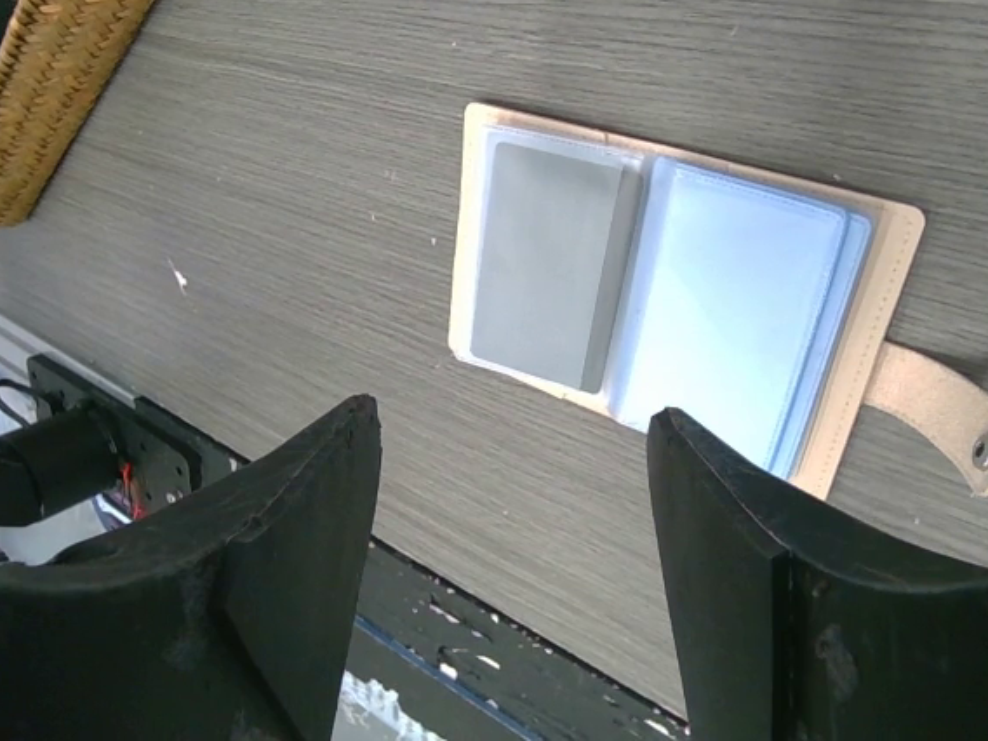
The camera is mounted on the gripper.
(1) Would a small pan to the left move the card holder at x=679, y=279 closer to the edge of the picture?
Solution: yes
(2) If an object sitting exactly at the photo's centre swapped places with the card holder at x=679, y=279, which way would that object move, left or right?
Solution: right
